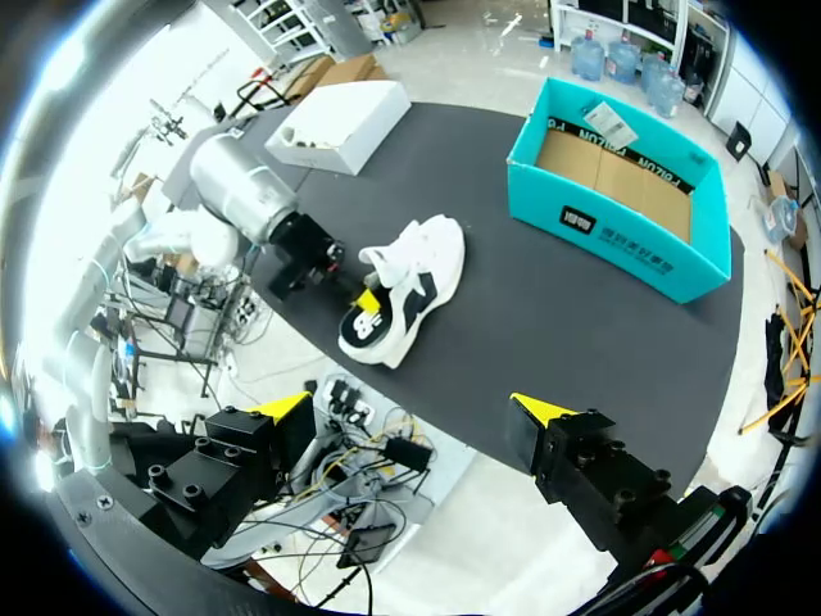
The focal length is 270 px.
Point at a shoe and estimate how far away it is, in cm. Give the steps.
Position in the image: (417, 270)
Edges: (383, 363), (421, 224)
Apparent size = sqrt((421 - 383)^2 + (363 - 224)^2) = 144 px
Real size ≈ 23.9 cm
Distance = focal length * real size / apparent size = 270 * 23.9 / 144 = 44.8 cm
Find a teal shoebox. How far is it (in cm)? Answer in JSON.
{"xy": [603, 176], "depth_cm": 41.9}
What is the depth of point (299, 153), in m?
0.641
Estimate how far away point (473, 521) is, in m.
0.958
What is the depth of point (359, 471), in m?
1.001
